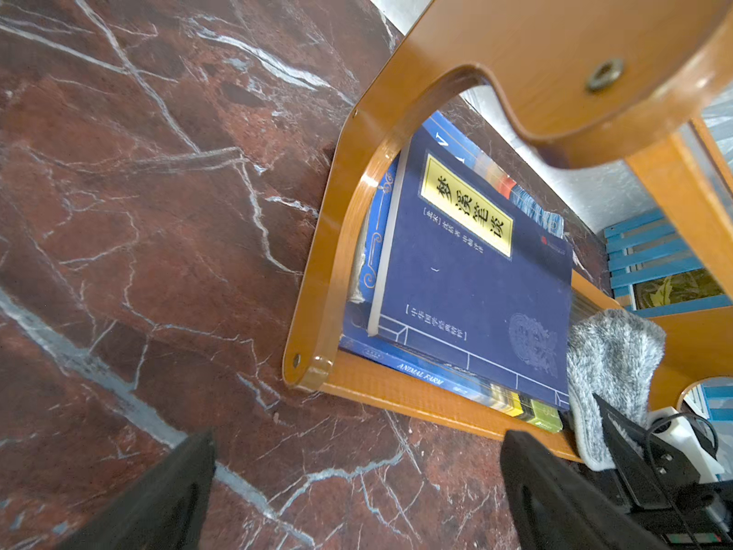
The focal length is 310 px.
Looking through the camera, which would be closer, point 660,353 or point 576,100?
point 576,100

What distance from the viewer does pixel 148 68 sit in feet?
0.551

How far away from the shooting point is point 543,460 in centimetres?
8.0

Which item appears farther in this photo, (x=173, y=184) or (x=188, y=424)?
(x=173, y=184)

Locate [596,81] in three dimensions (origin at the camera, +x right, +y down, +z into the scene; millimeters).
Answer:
(52, -41, 71)

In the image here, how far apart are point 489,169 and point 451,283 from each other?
11.2 cm

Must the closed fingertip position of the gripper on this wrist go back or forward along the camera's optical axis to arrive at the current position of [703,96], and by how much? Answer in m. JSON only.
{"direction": "back", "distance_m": 0.033}

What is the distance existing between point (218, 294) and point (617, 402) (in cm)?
33.3

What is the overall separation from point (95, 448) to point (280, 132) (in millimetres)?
186

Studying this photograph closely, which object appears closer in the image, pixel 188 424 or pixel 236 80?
pixel 188 424

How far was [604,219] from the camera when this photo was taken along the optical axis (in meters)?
0.579

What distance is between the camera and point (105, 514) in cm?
6.2

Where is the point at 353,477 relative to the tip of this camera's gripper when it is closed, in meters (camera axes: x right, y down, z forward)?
(-0.005, 0.053, 0.072)

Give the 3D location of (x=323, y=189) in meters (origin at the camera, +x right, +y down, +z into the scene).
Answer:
(-0.031, -0.057, 0.217)

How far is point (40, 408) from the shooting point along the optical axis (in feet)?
0.351

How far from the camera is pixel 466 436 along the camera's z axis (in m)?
0.227

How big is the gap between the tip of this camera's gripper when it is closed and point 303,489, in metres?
0.079

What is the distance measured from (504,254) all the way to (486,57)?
15.1cm

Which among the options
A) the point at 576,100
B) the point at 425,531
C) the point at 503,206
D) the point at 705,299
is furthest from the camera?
the point at 705,299

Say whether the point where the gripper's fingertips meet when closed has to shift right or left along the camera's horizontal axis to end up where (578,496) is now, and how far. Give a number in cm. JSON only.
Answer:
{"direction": "right", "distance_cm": 4.8}

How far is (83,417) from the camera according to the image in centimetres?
11.3

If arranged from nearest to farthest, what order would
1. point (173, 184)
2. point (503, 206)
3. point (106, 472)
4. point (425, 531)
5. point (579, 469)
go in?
point (106, 472), point (173, 184), point (425, 531), point (503, 206), point (579, 469)

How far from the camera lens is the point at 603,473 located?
264 millimetres

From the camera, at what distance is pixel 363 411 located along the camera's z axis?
0.183 metres

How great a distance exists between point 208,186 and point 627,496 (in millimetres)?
373

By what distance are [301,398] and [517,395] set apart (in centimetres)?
14.4

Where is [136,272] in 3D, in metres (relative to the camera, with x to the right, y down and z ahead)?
(-0.105, -0.001, 0.136)
